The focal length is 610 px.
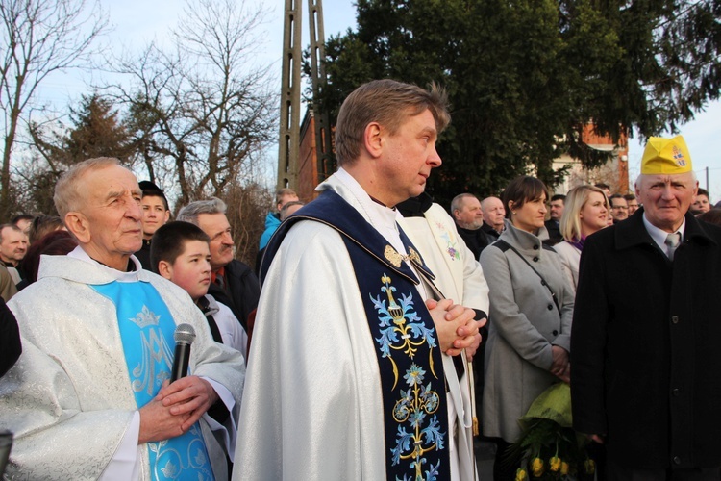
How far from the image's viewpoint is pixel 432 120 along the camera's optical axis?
7.61 ft

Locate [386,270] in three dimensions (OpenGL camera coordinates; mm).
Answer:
(91, -104, -2096)

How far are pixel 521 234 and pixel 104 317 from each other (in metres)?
2.74

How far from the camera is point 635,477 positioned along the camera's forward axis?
2.96m

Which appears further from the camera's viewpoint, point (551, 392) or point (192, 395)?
point (551, 392)

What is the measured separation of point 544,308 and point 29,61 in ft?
55.6

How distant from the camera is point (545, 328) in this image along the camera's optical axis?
12.9 feet

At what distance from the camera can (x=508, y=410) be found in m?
3.83

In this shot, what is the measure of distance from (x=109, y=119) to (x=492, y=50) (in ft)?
40.0

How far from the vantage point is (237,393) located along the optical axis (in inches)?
102

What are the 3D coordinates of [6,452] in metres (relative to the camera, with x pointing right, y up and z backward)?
(-0.71, -0.43, -1.23)

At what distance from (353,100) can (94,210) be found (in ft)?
3.67

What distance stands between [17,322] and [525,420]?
9.35 ft

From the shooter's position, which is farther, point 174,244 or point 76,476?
point 174,244

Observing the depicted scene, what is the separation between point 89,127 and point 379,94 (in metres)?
19.6

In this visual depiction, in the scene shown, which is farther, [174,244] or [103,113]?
[103,113]

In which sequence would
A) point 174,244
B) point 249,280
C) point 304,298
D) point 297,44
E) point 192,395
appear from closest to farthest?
point 304,298 < point 192,395 < point 174,244 < point 249,280 < point 297,44

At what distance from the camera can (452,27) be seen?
50.4 ft

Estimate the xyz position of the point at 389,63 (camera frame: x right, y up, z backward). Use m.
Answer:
(0.76, 4.59, -15.91)

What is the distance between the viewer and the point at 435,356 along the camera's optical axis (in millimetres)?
2119

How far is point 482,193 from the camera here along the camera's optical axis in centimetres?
1622

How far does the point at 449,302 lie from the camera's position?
2.26 meters

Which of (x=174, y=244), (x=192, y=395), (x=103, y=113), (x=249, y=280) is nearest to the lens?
(x=192, y=395)
